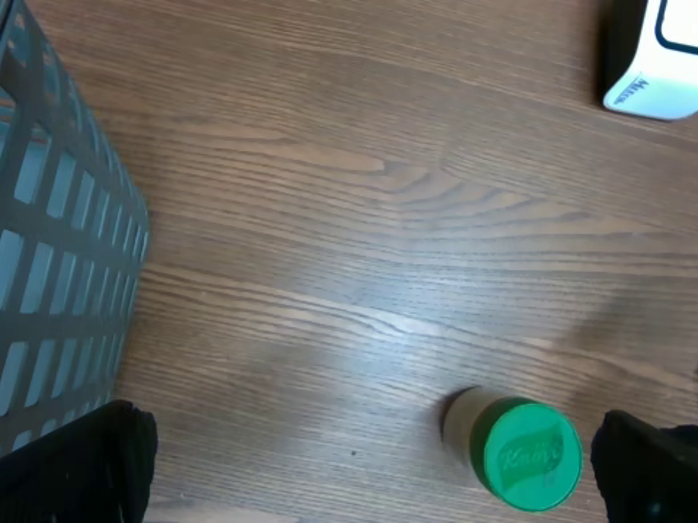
Could you estimate how far the basket @ 2,262 is from the camera? Answer in centimetres. Number only. Answer: 14.9
If I'm looking through this camera, how far away is the jar @ 527,453? Answer in centimetres. Number only. Answer: 28.6
Determine the distance from the jar @ 527,453 to the scanner @ 671,54. Answer in centimetres. Number only. Answer: 32.7
